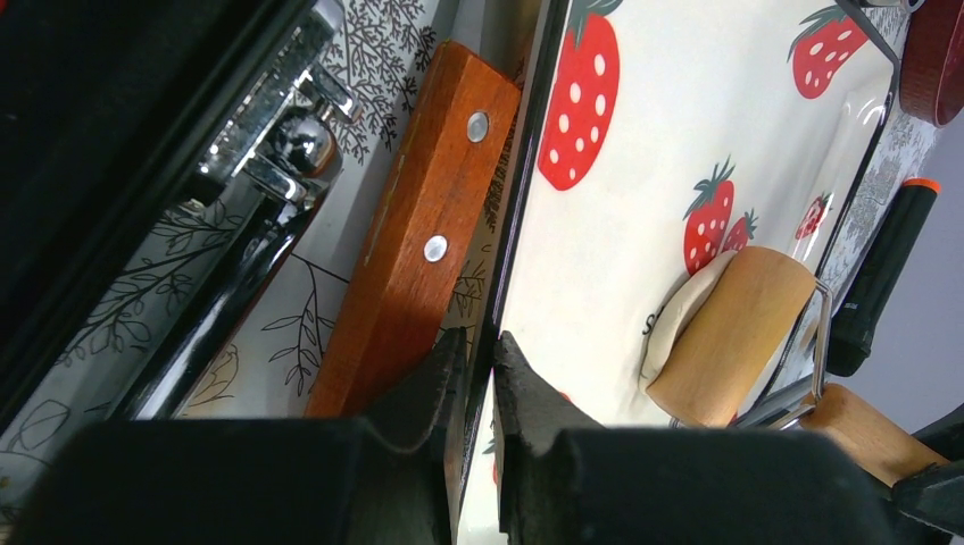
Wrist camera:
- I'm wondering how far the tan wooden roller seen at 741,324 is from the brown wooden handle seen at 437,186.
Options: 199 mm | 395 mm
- 199 mm
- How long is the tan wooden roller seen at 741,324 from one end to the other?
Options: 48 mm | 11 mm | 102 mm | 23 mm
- 102 mm
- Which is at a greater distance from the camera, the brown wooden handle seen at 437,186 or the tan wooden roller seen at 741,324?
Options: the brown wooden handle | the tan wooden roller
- the tan wooden roller
